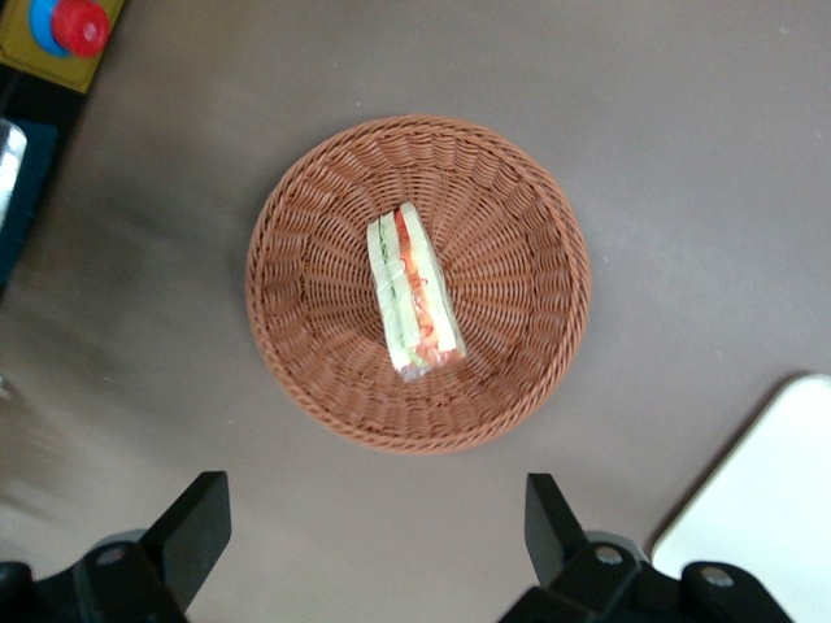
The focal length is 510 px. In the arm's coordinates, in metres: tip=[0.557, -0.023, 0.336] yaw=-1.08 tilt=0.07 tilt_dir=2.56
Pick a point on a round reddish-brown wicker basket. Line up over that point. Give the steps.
Round reddish-brown wicker basket: at (520, 338)
Spot straight below the gripper: (417, 334)
Error right in the picture ~ 0.090 m
Error up in the picture ~ -0.030 m
Picture right, in the arm's axes = (cos(yaw), sin(yaw)) = (cos(-1.08), sin(-1.08)) = (0.471, -0.882)
Picture up, in the arm's axes = (-sin(yaw), cos(yaw)) = (0.882, 0.471)
Move = error right * picture right + error up * picture up = 0.090 * (0.471, -0.882) + (-0.030) * (0.882, 0.471) = (0.016, -0.094) m
Target = tip + move = (0.557, -0.023) + (0.016, -0.094) = (0.573, -0.117) m
Distance to move = sqrt(0.016**2 + (-0.094)**2) = 0.095 m
Lined up before moving (within 0.02 m)? 0.095 >= 0.02, so no
